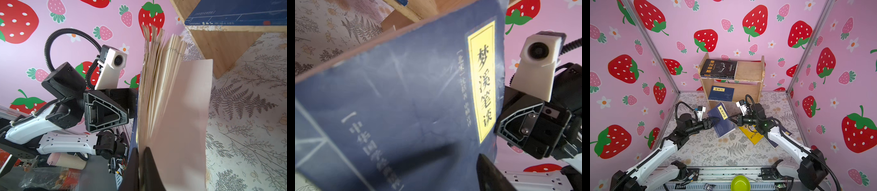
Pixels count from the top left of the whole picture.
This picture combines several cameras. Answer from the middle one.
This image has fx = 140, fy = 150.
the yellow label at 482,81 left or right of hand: Right
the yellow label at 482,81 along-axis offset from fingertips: 3 cm
